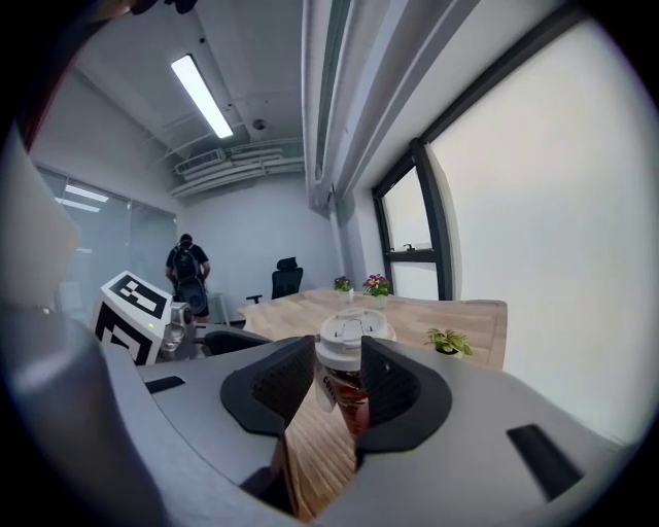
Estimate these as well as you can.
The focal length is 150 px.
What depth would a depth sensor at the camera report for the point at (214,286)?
2.59 meters

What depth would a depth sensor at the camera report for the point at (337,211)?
2.56 meters

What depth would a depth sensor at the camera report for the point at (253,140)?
2.20 meters

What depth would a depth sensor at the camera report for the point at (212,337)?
0.15 meters

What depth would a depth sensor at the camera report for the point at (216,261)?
2.60 meters

